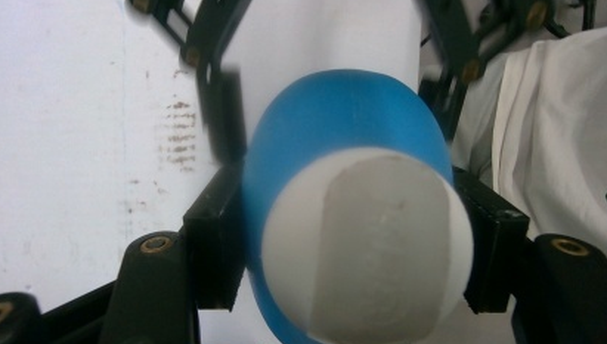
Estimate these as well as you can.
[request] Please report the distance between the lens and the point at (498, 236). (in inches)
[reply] 2.9
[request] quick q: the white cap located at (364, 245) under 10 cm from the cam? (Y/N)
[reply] Y
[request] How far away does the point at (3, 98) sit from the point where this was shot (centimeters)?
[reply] 34.3
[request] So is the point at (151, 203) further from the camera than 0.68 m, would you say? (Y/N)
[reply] N
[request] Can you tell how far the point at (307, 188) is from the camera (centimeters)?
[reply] 6.4
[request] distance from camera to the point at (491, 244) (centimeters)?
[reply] 7.4
